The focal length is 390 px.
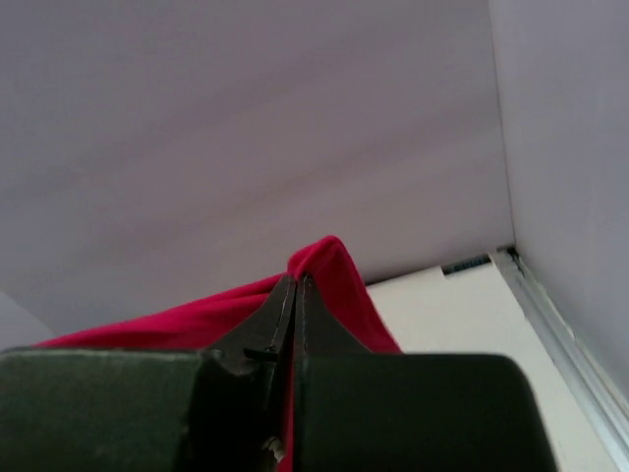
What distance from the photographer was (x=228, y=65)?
658 millimetres

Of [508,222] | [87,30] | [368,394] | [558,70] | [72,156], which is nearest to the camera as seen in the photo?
[368,394]

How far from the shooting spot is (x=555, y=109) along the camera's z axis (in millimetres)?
517

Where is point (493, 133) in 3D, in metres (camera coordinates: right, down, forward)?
(0.338, -0.205, 0.721)

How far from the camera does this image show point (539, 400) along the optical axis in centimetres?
62.3

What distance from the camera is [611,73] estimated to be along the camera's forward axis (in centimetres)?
39.0

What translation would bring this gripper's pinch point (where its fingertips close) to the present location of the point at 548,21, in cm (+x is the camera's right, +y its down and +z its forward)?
(29.2, -28.6, 31.4)

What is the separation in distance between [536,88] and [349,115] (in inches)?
11.93

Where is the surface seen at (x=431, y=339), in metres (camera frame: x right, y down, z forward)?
(0.239, 0.199, 0.784)

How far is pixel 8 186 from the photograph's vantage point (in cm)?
79.7

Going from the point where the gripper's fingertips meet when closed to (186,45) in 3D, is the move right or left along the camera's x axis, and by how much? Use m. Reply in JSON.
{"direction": "left", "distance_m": 0.209}

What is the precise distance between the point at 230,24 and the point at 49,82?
345 millimetres

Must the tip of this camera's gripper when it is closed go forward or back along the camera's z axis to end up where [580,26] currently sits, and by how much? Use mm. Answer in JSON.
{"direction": "forward", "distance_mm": 263}

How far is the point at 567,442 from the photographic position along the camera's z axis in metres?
0.57

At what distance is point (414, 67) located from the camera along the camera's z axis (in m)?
0.66

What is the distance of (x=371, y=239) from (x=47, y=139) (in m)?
0.70

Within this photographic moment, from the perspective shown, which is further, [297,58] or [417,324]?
[417,324]

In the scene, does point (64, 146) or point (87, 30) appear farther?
point (64, 146)

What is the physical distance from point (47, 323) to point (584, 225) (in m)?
1.23

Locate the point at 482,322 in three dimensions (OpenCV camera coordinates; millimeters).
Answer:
(337, 161, 772)

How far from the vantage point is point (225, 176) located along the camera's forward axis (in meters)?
0.80

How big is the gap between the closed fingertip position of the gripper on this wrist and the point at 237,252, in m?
0.80

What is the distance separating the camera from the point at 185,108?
70.7 centimetres

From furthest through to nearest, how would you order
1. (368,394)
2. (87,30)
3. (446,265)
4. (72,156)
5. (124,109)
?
(446,265) → (72,156) → (124,109) → (87,30) → (368,394)

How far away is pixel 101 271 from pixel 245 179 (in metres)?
0.46

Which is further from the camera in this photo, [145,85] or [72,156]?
[72,156]

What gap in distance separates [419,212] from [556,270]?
285 millimetres
